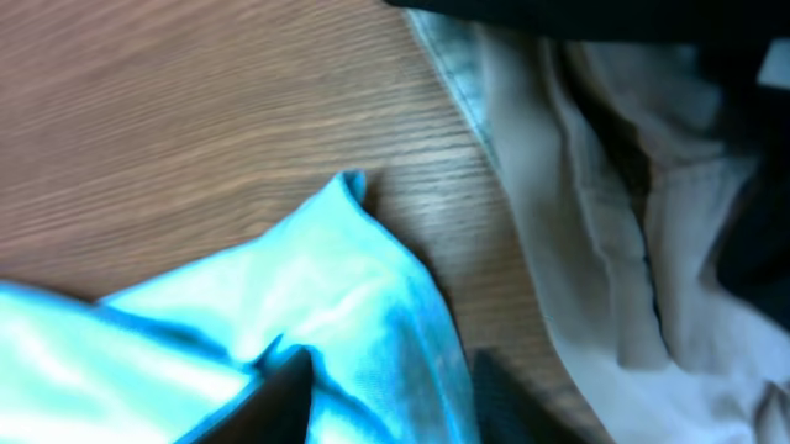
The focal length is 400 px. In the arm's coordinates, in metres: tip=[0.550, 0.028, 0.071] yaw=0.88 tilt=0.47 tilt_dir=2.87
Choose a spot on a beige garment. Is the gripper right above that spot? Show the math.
Beige garment: pixel (659, 405)
Where the gripper would land: (425, 307)
Error right in the image: about 0.069 m
Error up in the image: about -0.016 m
Image right, in the arm's axes = (cos(yaw), sin(yaw)) = (cos(0.88), sin(0.88)) = (0.637, 0.771)
Image up, in the arm's axes = (-sin(yaw), cos(yaw)) = (-0.771, 0.637)
Move = error right * image right + error up * image up = 0.069 * (0.637, 0.771) + (-0.016) * (-0.771, 0.637) = (0.056, 0.043) m
New position = tip + move = (0.550, 0.028) + (0.056, 0.043) = (0.606, 0.071) m
Distance to move = sqrt(0.056^2 + 0.043^2) = 0.071 m
Lined up (within 0.02 m)? 0.071 >= 0.02, so no
